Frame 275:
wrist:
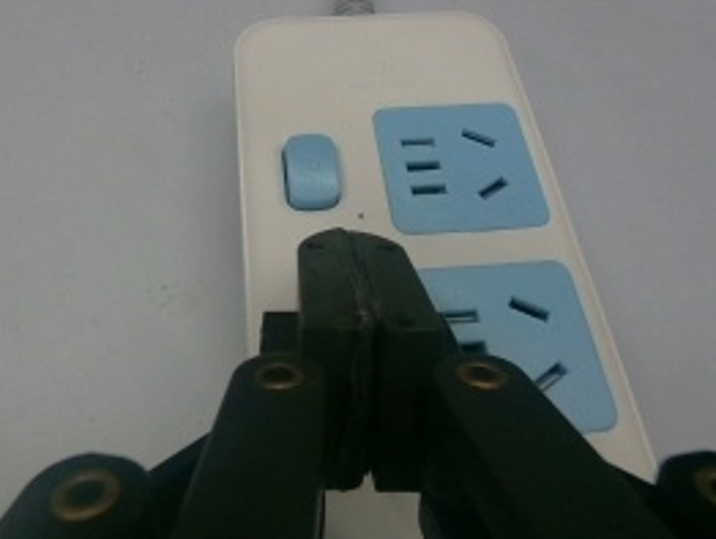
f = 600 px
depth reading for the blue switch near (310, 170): 5.0 inches.
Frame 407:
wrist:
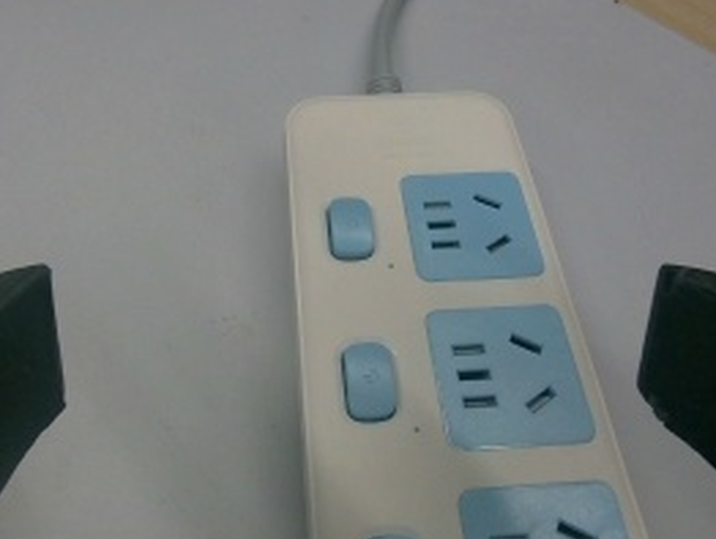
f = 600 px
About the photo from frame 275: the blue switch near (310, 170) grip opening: 0.5 inches.
